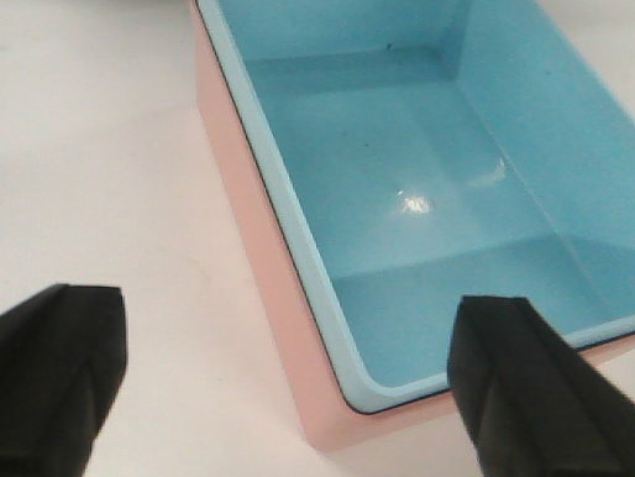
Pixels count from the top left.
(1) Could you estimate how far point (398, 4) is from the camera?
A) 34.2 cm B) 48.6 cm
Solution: B) 48.6 cm
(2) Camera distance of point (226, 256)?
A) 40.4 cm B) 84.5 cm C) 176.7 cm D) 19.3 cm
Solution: A) 40.4 cm
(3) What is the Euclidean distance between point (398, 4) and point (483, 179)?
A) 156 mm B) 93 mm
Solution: A) 156 mm
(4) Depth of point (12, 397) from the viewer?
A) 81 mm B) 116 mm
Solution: A) 81 mm
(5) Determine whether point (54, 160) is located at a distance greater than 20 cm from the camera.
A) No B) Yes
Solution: B) Yes
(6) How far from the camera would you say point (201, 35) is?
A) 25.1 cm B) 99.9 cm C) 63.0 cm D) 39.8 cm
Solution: D) 39.8 cm
